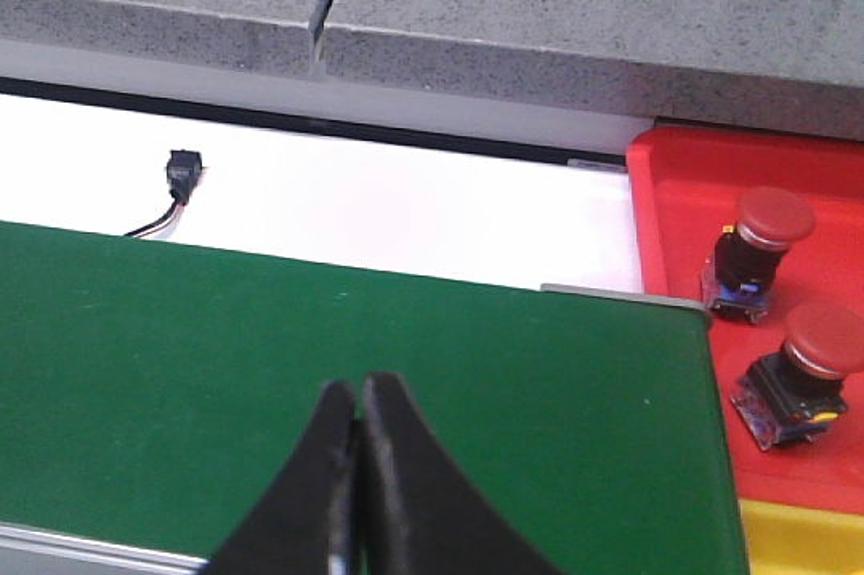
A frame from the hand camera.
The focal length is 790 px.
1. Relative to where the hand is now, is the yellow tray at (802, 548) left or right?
I'm going with right.
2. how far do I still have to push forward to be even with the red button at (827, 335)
About 21.7 centimeters.
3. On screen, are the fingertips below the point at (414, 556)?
No.
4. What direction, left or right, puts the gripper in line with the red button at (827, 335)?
The answer is right.
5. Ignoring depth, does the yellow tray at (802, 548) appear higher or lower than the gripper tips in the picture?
The yellow tray at (802, 548) is lower in the picture.
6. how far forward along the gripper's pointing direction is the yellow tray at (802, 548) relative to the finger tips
18.3 centimeters.
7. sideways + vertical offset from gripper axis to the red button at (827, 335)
Move 20.5 centimeters to the right and 9.9 centimeters down.
